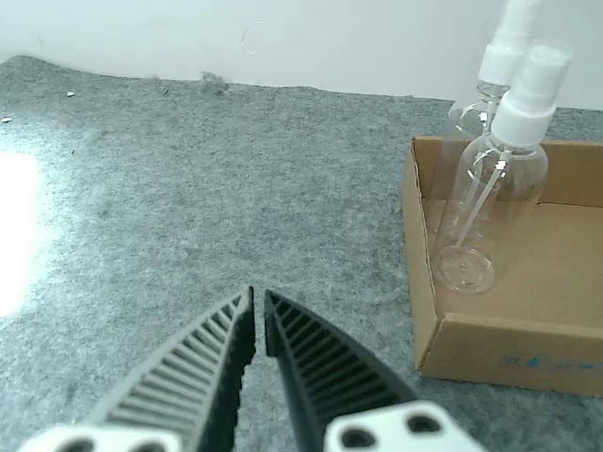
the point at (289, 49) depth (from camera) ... 0.429 m
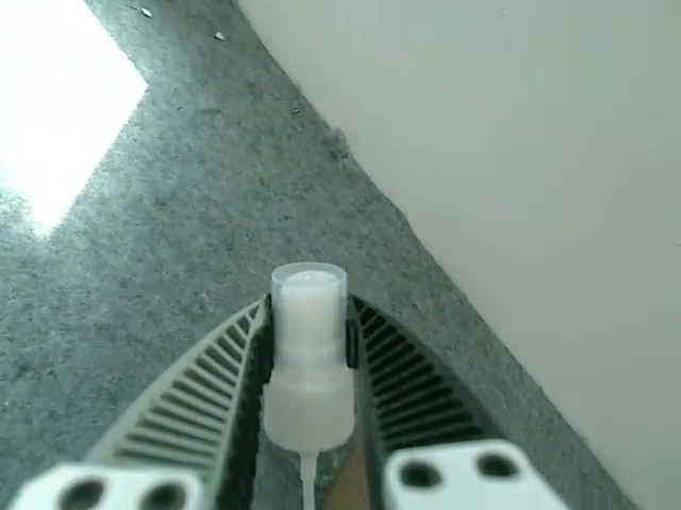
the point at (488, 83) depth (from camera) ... 0.398 m
